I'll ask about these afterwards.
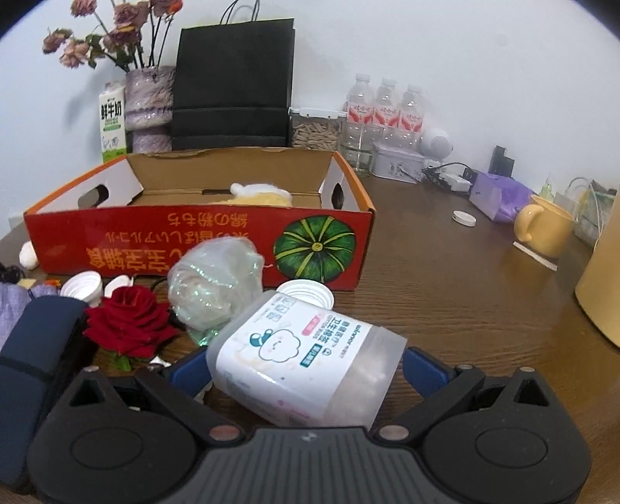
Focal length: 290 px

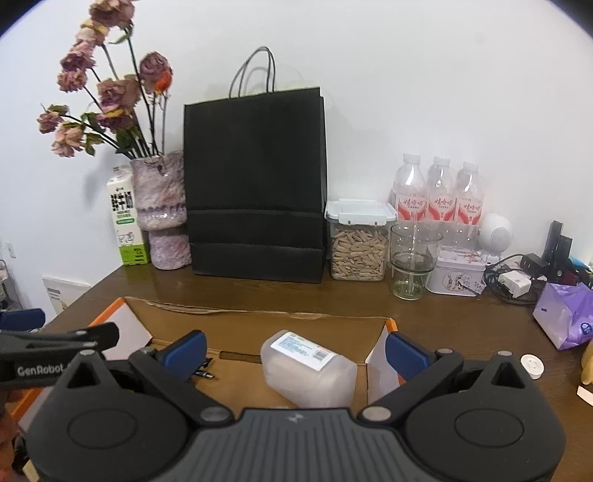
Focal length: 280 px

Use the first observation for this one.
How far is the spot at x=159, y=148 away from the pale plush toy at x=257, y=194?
50.6 centimeters
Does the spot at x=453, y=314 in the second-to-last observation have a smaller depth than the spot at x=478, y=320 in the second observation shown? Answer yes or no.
yes
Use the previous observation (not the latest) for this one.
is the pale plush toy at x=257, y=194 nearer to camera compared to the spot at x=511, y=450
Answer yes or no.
no
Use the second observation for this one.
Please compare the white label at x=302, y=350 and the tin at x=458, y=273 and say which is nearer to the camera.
the white label
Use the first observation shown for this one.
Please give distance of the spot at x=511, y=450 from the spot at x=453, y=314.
20.3 centimeters
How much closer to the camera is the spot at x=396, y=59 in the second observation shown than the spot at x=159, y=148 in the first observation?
16.9 centimeters
